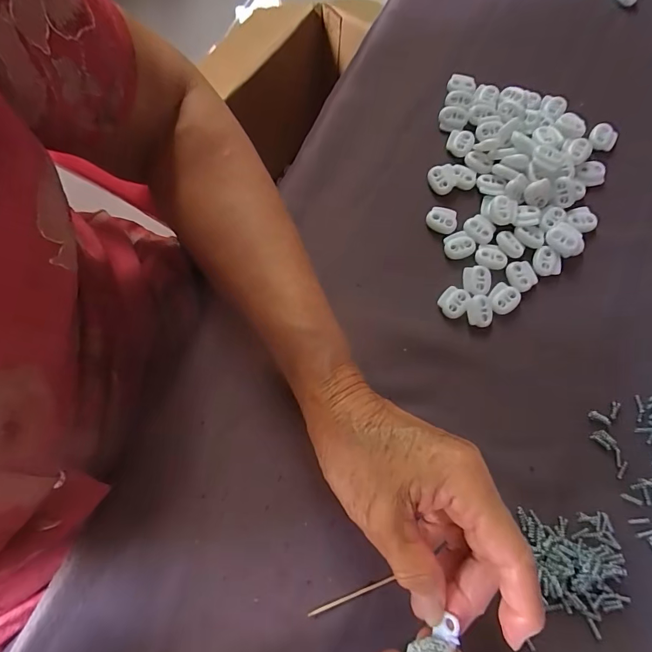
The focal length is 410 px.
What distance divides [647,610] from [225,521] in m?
0.258

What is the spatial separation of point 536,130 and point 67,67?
0.308 m

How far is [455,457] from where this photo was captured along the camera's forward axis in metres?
0.189

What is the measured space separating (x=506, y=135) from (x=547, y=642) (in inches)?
13.26

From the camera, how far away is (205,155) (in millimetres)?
249

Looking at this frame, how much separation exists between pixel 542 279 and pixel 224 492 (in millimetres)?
262

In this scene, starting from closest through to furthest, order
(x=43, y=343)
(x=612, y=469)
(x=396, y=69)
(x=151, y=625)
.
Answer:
(x=43, y=343), (x=151, y=625), (x=612, y=469), (x=396, y=69)

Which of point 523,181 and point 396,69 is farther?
point 396,69

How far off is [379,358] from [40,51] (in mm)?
237

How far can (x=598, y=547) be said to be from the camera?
25.1 cm

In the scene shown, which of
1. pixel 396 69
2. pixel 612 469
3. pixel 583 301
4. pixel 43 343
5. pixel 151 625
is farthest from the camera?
pixel 396 69

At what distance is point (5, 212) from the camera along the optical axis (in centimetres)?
16.5

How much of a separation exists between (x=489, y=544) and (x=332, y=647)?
12.6 centimetres

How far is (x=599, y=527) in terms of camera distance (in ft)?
0.833

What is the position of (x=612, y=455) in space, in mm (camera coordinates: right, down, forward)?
(185, 84, 264)

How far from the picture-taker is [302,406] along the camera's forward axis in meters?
0.223

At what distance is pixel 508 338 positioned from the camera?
285mm

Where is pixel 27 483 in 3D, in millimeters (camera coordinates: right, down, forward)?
(-134, 71, 183)

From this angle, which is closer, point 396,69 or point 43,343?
point 43,343

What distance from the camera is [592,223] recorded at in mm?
300

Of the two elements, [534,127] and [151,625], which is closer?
[151,625]

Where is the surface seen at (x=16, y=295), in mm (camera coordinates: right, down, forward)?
(-132, -13, 174)

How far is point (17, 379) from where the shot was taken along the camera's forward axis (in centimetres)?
17.4
